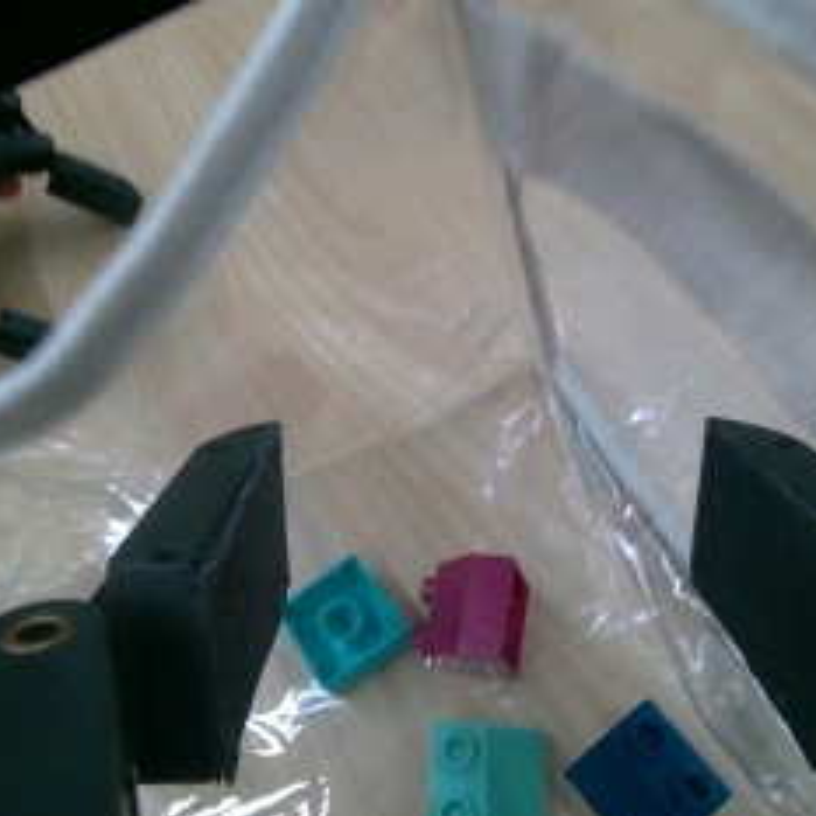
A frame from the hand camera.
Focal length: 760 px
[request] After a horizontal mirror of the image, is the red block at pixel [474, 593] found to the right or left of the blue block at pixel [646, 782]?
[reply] right
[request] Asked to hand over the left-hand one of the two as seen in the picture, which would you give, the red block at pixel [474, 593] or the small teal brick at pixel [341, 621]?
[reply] the small teal brick
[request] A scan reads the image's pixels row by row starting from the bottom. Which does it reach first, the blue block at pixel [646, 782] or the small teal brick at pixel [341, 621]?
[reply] the blue block
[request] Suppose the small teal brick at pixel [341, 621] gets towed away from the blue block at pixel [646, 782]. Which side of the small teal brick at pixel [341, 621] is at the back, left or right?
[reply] right
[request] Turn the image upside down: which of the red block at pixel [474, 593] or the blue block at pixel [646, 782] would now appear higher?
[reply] the blue block
